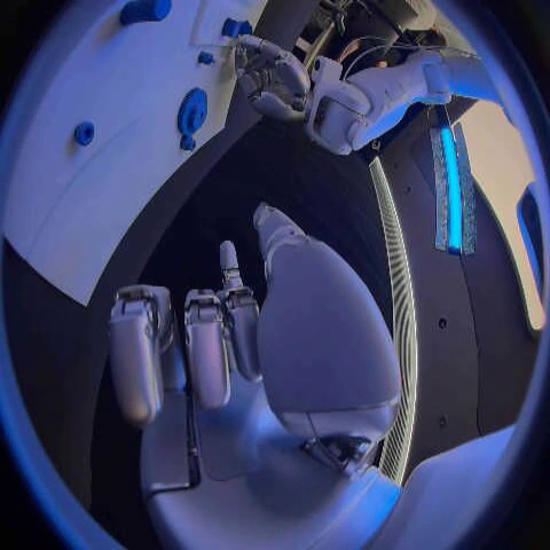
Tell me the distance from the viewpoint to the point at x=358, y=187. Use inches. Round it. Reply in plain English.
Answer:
The point at x=358, y=187 lies at roughly 57 inches from the camera.
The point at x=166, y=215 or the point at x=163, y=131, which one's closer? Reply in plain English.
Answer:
For the point at x=163, y=131 versus the point at x=166, y=215, closer to the camera is the point at x=163, y=131.
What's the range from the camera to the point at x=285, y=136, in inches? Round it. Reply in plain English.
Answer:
The camera is separated from the point at x=285, y=136 by 45 inches.
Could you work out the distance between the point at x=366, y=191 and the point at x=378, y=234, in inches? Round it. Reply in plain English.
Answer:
The point at x=378, y=234 lies at a distance from the point at x=366, y=191 of about 19 inches.
